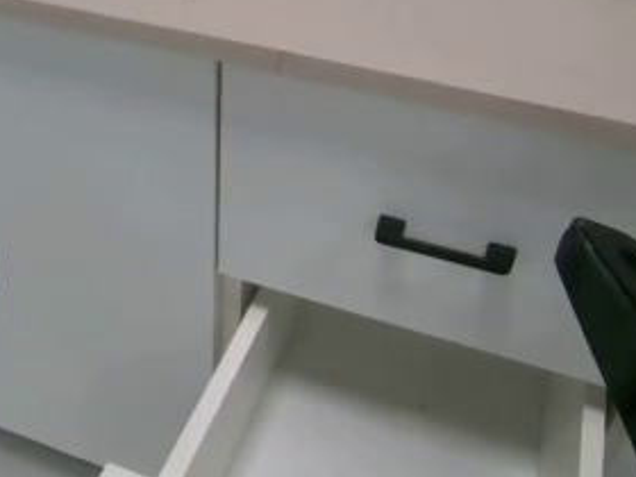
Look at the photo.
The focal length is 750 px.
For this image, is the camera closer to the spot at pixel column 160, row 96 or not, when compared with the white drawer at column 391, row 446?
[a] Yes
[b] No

a

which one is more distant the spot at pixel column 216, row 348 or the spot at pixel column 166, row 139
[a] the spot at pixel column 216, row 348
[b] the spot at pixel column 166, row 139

a

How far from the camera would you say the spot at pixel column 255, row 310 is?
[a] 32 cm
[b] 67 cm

b

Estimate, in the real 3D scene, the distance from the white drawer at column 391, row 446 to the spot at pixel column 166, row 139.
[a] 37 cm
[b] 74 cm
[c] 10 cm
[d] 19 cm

a

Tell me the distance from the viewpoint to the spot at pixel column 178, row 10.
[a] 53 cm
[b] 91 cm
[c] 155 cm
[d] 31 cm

a

